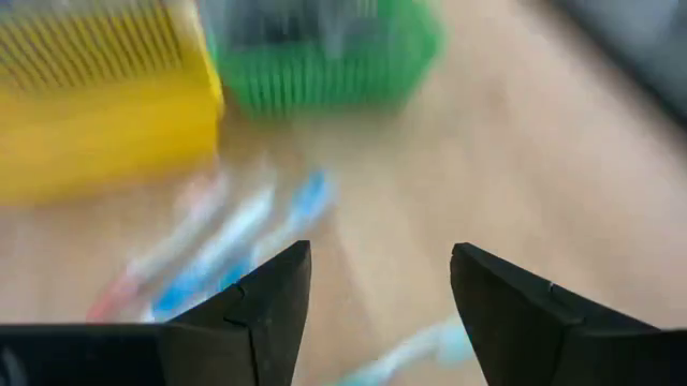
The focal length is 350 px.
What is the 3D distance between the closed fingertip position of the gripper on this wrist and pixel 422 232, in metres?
0.127

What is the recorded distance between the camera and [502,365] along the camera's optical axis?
7.6 cm

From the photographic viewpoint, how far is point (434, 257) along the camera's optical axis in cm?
22.1

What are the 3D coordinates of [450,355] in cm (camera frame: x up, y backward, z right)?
(-9.0, -19.2, 5.9)

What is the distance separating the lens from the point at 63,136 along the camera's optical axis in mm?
177

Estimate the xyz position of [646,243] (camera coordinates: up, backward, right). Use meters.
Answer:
(-0.034, -0.239, 0.212)

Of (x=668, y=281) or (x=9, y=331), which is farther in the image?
(x=668, y=281)

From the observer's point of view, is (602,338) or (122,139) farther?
(122,139)

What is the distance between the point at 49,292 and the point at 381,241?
0.632 ft

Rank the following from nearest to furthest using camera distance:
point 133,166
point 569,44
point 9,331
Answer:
point 9,331 < point 133,166 < point 569,44

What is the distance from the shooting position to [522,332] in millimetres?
68

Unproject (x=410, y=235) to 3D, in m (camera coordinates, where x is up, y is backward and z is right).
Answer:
(-0.026, -0.228, 0.043)

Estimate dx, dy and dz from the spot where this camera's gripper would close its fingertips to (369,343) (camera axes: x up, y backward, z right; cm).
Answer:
(-6.4, -8.3, 0.3)

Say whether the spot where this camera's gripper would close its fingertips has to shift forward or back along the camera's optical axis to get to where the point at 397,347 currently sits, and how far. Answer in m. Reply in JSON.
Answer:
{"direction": "forward", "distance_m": 0.083}

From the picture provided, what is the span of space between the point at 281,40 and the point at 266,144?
0.072 m

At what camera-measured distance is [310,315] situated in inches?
7.74

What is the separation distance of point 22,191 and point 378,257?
0.674 feet

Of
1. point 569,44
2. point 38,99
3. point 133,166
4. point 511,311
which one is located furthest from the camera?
point 569,44

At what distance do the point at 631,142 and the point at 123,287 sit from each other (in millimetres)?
392

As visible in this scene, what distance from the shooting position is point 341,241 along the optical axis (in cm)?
22.1

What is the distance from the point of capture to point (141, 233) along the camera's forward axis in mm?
211

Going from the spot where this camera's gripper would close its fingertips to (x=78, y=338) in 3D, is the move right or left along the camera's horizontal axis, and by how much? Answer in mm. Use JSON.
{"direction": "left", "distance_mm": 37}

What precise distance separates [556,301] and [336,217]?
0.559 feet

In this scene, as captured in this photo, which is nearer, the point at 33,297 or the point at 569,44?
the point at 33,297

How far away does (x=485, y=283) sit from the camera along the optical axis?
82 mm

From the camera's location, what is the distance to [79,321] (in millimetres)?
184

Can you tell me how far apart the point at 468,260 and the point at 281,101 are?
18.2 centimetres
